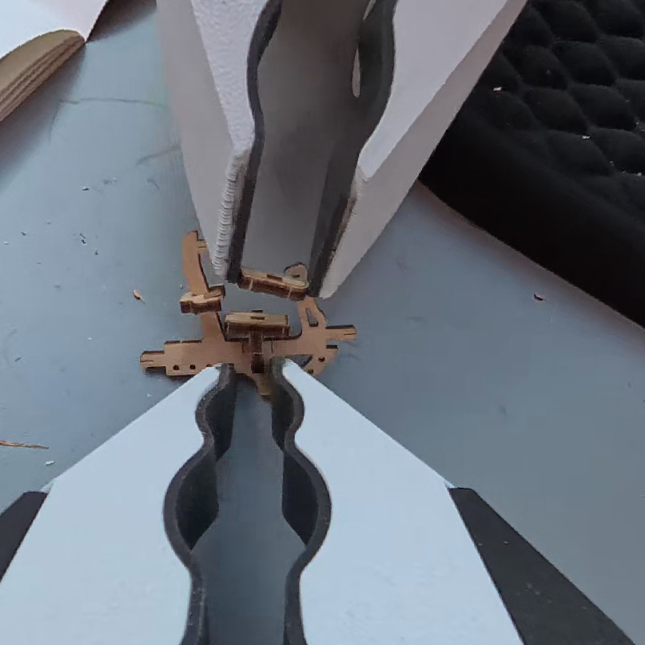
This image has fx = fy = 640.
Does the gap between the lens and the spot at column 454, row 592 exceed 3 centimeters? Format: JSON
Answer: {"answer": true}
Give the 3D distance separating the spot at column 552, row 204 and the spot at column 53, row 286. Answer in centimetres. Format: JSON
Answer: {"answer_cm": 13.1}
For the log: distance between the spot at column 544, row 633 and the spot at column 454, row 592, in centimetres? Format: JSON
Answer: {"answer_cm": 1.1}
